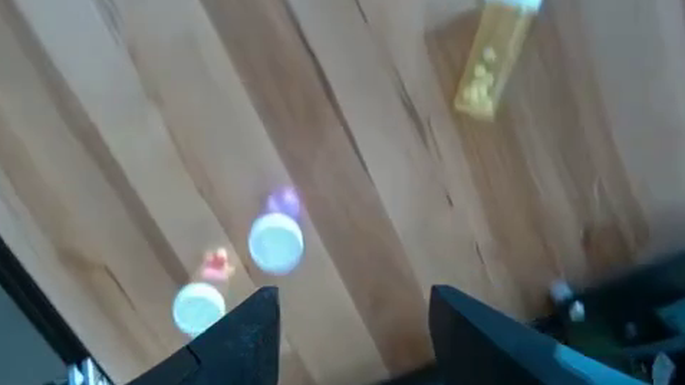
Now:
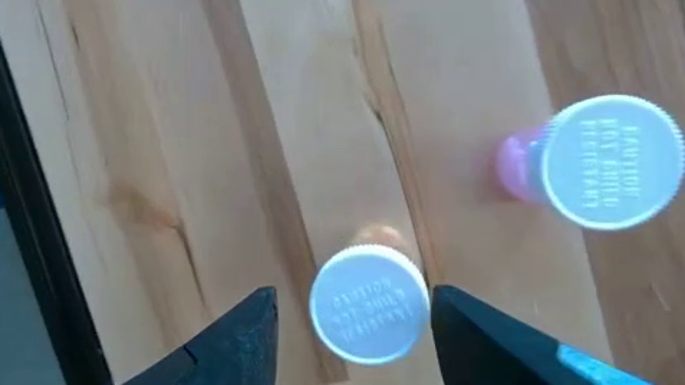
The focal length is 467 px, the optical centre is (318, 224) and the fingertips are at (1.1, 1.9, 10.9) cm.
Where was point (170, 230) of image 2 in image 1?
[100, 269]
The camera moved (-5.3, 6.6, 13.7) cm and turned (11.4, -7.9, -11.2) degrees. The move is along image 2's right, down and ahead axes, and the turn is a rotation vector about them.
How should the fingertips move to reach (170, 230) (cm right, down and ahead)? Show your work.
Match in image 1: (100, 269)
Lens distortion: small
Without the rotation = (100, 269) rotated by (-11.4, 7.9, 11.2) degrees = (155, 323)
Disparity in y = 323 - 230 = 93 px
Pixels from centre = 323 - 224 = 99 px
Depth = (focal length × move down - pixels from centre × move ahead) / disparity = (467 × 6.6 - 99 × 13.7) / 93 = (3082.2 - 1356.3) / 93 = 1725.9 / 93 = 18.6 cm
Right of the camera = (x - centre x) × depth / focal length = (170 - 318) × 18.6 / 467 = -5.9 cm
Down from the camera = (y - centre y) × depth / focal length = (230 - 224) × 18.6 / 467 = 0.2 cm
From the fingertips = (right, down, depth) - fingertips = (-5.9, 0.2, 18.6) - (1.1, 1.9, 10.9) = (-7.0, -1.7, 7.7) cm
Between the fingers? no
